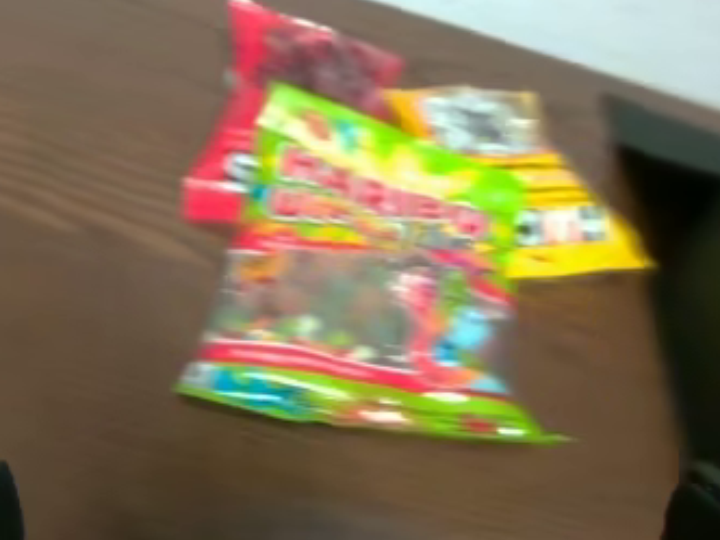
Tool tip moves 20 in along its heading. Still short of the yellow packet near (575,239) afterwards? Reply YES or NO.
NO
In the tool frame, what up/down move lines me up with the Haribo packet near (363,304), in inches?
down 3.0 in
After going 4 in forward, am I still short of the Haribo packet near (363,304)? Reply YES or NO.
YES
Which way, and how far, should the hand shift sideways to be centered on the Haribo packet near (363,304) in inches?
right 0.4 in
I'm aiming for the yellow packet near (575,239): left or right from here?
right
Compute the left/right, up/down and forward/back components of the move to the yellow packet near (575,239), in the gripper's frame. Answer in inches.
right 5.1 in; down 3.5 in; forward 10.8 in
